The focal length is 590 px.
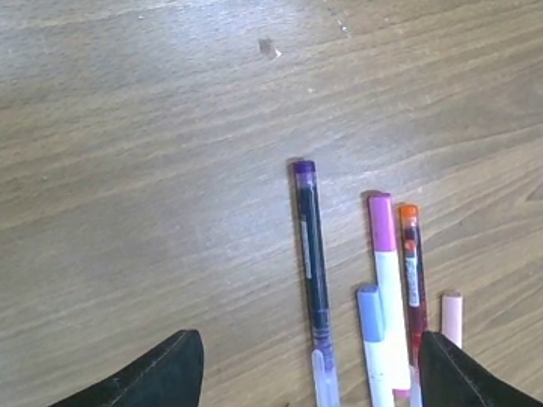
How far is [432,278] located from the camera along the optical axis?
0.342 m

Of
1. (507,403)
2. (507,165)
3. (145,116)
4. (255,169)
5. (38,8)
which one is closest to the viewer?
(507,403)

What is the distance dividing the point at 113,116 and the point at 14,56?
4.0cm

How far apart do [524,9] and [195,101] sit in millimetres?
207

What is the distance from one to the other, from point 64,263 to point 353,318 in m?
0.153

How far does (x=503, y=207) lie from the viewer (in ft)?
1.182

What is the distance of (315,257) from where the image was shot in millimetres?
296

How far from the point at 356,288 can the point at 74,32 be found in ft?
0.595

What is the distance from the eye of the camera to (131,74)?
25.4cm

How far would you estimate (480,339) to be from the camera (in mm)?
370

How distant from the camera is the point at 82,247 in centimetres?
25.4

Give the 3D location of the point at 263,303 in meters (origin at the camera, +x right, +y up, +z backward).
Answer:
(-0.004, -0.050, -0.295)

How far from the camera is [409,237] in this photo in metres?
0.322

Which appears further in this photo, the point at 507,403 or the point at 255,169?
the point at 255,169

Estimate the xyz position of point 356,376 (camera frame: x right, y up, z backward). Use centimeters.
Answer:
(4.9, -9.9, -32.8)

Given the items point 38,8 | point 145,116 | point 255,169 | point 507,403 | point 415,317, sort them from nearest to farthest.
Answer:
1. point 507,403
2. point 38,8
3. point 145,116
4. point 255,169
5. point 415,317

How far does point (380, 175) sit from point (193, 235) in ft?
0.349

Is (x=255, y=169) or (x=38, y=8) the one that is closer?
(x=38, y=8)

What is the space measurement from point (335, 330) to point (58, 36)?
19.1 cm

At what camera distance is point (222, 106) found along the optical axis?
272 mm

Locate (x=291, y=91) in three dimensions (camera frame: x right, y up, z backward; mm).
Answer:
(10, 52, -286)

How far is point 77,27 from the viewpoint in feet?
0.798

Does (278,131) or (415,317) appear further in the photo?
(415,317)
